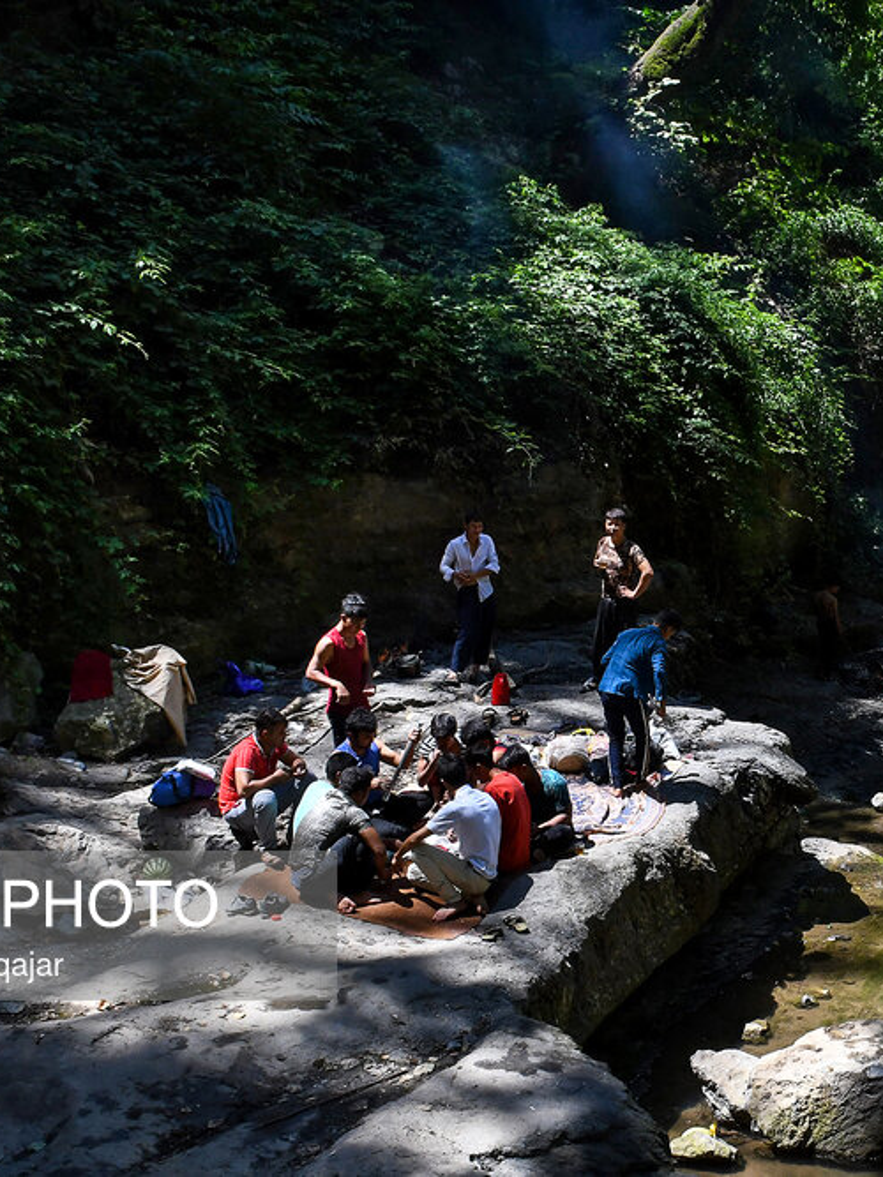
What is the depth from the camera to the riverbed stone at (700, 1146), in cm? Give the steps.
Edge pixels: (669, 1146), (738, 1152)
Physical size across the view ≈ 30.8 cm
Size in the image = √((738 − 669)² + (1152 − 1146)²) = 69 px
Focal length ≈ 1210 px
Distance from the camera = focal length × physical size ÷ size in the image = 1210 × 30.8 ÷ 69 = 540.1 cm
